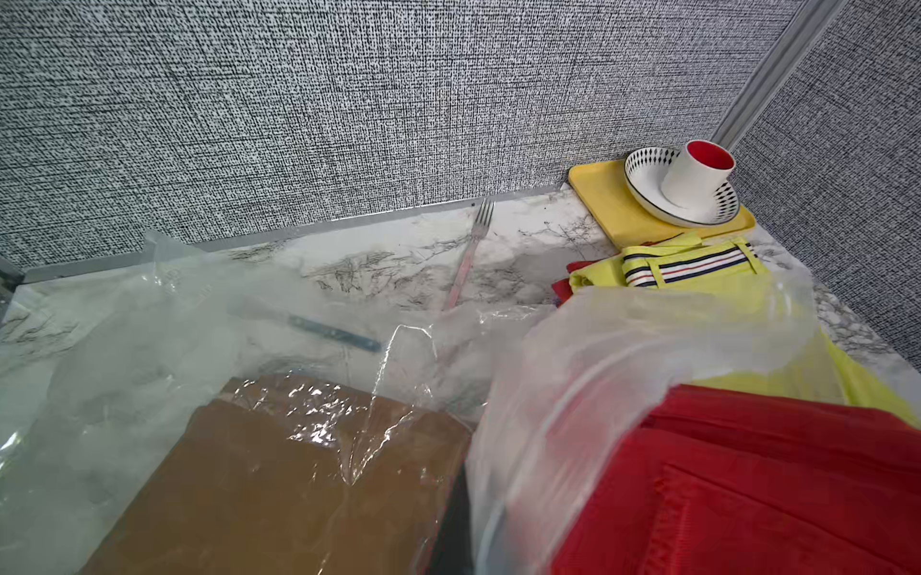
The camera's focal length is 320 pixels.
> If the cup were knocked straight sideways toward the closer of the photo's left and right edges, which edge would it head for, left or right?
right
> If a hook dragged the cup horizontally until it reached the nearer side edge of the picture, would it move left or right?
right
